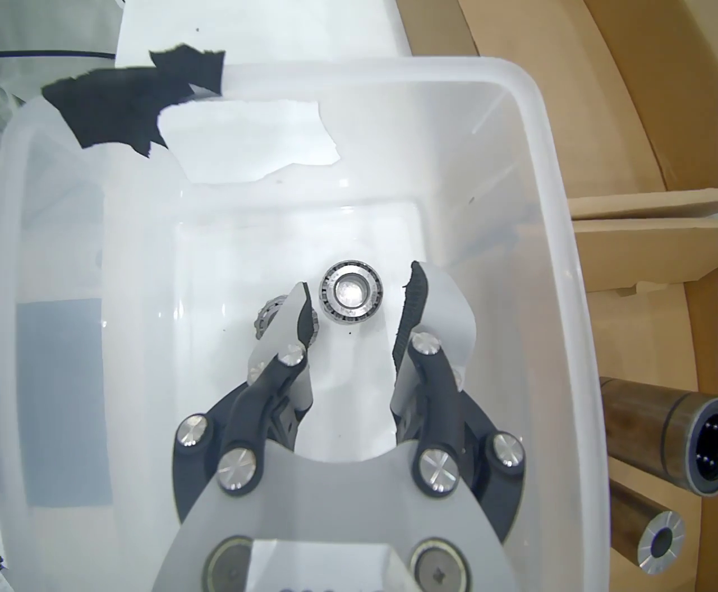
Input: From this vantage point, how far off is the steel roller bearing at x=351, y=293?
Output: That's 174mm.
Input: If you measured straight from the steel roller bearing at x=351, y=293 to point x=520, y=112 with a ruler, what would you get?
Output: Roughly 123mm in a straight line.
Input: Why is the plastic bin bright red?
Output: It isn't red; it's translucent white.
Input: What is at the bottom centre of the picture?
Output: A robot gripper
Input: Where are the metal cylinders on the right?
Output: The metal cylinders are in the cardboard box next to the plastic bin.
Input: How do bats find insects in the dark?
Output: Many bats use echolocation, listening for echoes of their own calls.
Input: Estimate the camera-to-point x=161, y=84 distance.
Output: Its depth is about 87mm.
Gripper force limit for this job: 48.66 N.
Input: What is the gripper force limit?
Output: 48.66 N
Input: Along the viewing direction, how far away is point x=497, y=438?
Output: About 67mm from the camera.
